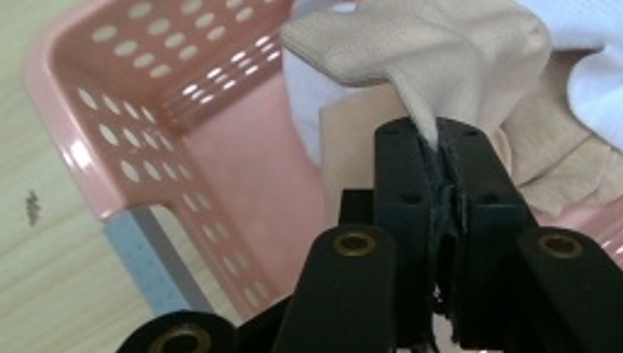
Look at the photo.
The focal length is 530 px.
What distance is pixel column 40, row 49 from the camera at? approx. 18.3 cm
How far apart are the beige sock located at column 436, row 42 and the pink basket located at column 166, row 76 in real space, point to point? approx. 15.0 cm
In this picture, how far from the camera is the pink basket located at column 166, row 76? approx. 24.8 cm
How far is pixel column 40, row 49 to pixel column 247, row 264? approx. 11.6 cm
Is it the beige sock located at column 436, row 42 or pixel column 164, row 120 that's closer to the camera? the beige sock located at column 436, row 42
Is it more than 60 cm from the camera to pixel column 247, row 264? nope
